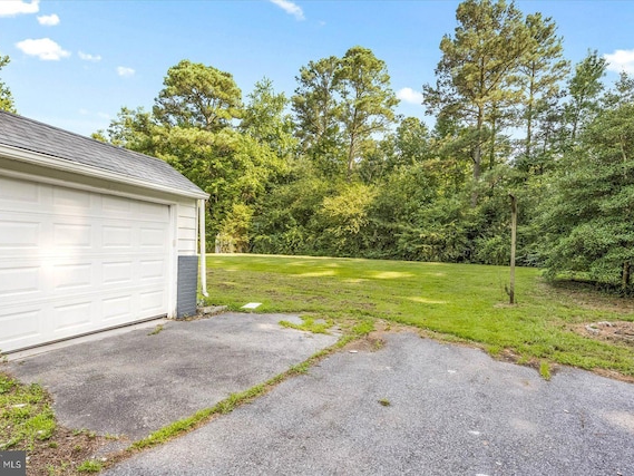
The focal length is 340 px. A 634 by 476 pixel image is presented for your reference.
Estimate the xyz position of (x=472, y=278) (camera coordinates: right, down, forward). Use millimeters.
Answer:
(4562, 1175, 10170)

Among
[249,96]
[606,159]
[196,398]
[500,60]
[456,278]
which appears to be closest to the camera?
[196,398]

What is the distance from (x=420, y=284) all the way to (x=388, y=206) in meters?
9.90

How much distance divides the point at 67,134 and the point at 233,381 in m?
3.85

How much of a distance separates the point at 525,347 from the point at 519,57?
54.4 ft

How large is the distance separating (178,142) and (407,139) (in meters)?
14.4

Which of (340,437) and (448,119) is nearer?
(340,437)

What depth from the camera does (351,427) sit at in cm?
231

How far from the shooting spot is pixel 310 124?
76.7 feet

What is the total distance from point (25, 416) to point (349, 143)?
22151mm

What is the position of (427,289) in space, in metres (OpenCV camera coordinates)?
(2.64, 1.23, 8.29)

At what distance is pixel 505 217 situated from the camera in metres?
15.8

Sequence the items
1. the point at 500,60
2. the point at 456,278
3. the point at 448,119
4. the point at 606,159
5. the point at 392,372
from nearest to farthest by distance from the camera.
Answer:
the point at 392,372 → the point at 606,159 → the point at 456,278 → the point at 500,60 → the point at 448,119

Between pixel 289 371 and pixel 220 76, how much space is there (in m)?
21.0

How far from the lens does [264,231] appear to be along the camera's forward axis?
21.1 m

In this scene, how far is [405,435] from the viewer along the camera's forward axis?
2249 millimetres

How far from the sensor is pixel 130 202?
4.58 meters

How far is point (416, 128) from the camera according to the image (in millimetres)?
23599

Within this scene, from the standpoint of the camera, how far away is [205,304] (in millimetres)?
5992

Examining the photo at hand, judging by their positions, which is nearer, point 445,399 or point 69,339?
point 445,399

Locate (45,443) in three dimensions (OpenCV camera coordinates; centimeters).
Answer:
(-161, 121, 195)

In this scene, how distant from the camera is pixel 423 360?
3.72 metres

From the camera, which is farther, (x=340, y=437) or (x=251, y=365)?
(x=251, y=365)
